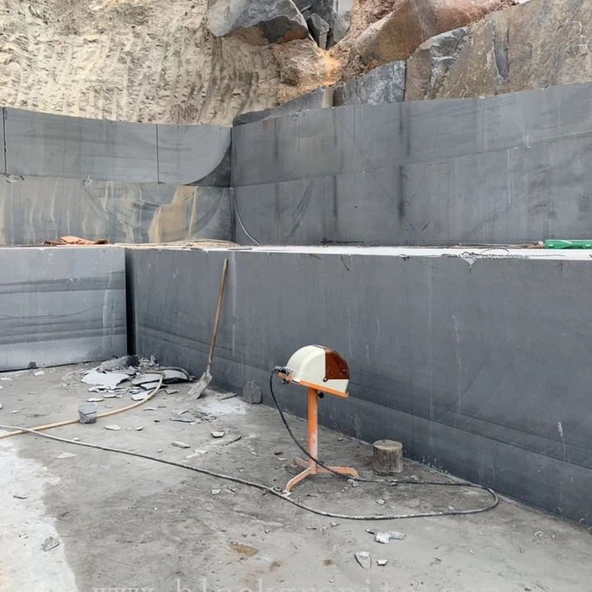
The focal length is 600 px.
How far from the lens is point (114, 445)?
4391 mm

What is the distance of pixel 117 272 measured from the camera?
769 centimetres

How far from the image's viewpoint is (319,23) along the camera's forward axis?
47.8ft

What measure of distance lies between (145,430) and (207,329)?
1573mm

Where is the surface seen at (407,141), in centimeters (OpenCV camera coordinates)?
(146, -202, 779)

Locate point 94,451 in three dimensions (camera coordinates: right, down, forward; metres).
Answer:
(-1.43, 1.11, 4.26)

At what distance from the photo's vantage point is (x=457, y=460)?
344 cm

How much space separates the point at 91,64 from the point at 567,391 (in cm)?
1562

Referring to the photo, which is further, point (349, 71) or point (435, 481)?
point (349, 71)

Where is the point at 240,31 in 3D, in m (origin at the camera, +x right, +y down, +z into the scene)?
(-1.31, -6.20, 14.00)

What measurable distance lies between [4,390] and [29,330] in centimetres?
109

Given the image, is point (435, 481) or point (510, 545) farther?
point (435, 481)

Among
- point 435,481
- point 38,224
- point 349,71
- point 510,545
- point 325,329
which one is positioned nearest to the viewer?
point 510,545

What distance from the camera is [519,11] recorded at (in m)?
7.90

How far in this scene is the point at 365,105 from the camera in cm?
846

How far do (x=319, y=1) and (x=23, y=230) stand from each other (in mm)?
9598

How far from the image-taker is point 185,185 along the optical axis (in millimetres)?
10997

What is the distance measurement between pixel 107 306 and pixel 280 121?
4.50 metres

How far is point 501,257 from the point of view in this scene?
320 centimetres

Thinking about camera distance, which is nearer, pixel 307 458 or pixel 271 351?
pixel 307 458

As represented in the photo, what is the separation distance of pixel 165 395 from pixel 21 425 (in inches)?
52.7

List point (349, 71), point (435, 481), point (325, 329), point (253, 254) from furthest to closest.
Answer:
point (349, 71) → point (253, 254) → point (325, 329) → point (435, 481)

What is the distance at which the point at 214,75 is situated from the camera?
1472 cm
